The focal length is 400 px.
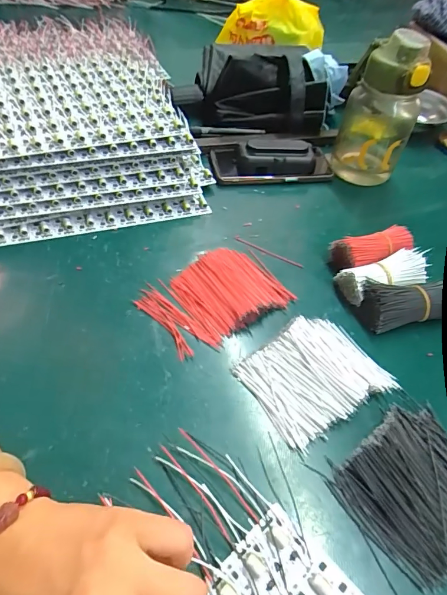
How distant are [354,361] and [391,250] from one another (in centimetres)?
14.7

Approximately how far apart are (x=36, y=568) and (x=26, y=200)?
0.350 meters

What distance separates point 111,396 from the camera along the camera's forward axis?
0.319m

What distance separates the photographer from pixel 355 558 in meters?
0.261

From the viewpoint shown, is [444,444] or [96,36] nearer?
[444,444]

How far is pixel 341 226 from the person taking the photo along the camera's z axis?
487mm

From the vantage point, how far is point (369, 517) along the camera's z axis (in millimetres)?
277

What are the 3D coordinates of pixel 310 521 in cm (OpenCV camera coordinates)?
(5.9, 15.2, 27.3)

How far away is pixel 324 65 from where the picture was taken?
57.3 centimetres

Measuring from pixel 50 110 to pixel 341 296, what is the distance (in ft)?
1.305

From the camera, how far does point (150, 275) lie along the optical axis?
0.407m

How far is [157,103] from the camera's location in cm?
50.6

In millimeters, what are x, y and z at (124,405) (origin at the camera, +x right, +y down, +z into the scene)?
(-78, 85, 316)

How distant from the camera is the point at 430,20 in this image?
0.641 m

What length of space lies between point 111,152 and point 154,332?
0.219 m

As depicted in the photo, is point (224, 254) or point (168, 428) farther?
point (224, 254)

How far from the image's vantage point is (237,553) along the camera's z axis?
256 mm

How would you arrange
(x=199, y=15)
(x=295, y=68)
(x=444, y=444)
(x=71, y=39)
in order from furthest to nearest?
(x=199, y=15) > (x=71, y=39) > (x=295, y=68) > (x=444, y=444)

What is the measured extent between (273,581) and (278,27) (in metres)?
0.776

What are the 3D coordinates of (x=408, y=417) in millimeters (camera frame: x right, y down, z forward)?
(148, 96, 321)

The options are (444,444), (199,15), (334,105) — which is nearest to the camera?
(444,444)

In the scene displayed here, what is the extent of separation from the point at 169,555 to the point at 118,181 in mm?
373

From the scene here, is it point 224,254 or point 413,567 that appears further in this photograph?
point 224,254
